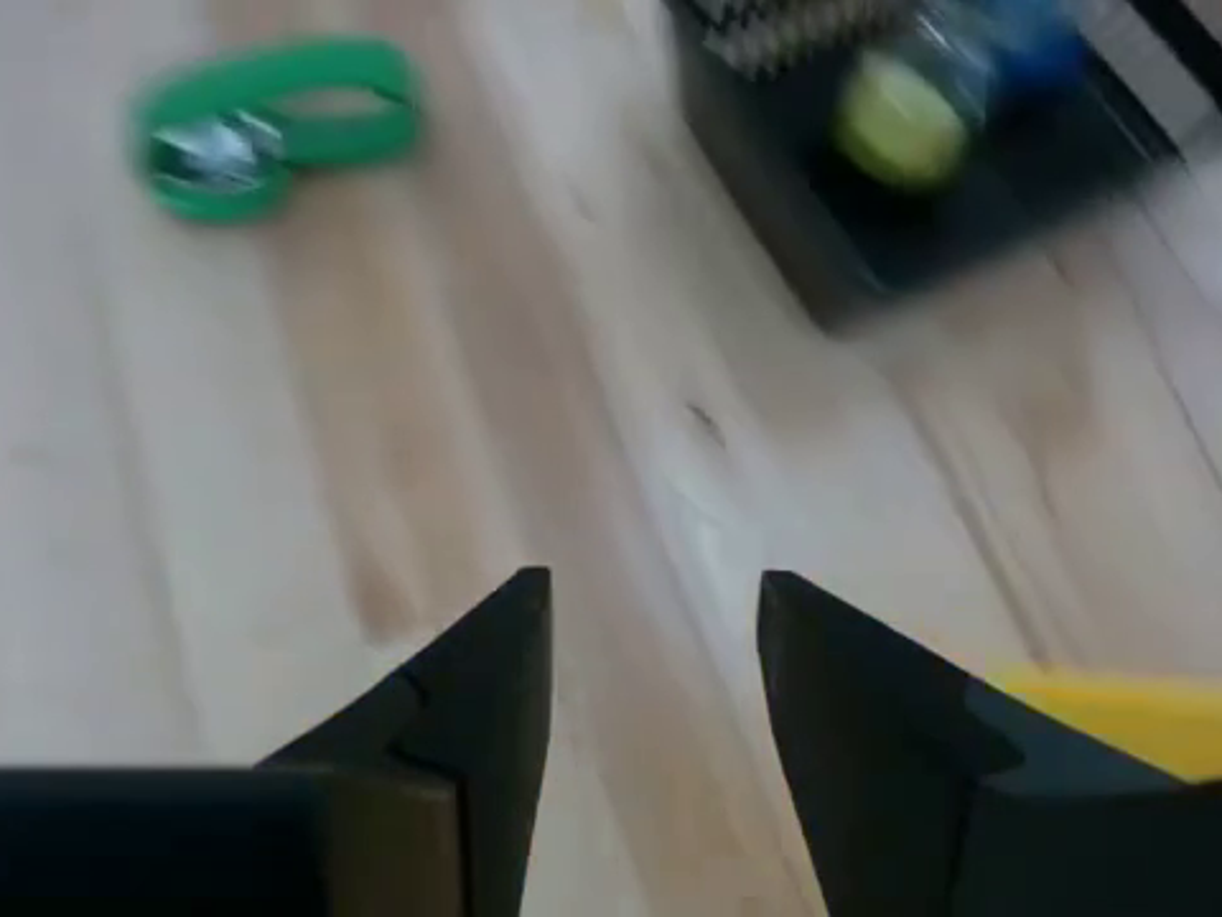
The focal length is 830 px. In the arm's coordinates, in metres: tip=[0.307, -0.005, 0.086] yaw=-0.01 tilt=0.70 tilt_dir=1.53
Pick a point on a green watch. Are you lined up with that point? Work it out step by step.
Green watch: at (225, 143)
Spot straight below the gripper: (613, 675)
Offset right in the image: about -0.107 m
Offset up in the image: about 0.140 m
Image right, in the arm's axes = (cos(yaw), sin(yaw)) = (cos(-0.01), sin(-0.01)) = (1.000, -0.010)
Image up, in the arm's axes = (-sin(yaw), cos(yaw)) = (0.010, 1.000)
Move = offset right * image right + offset up * image up = -0.107 * (1.000, -0.010) + 0.140 * (0.010, 1.000) = (-0.106, 0.141) m
Target = tip + move = (0.307, -0.005) + (-0.106, 0.141) = (0.201, 0.136) m
Distance to move = sqrt((-0.106)^2 + 0.141^2) = 0.176 m
Lined up (within 0.02 m)? 0.176 >= 0.02, so no
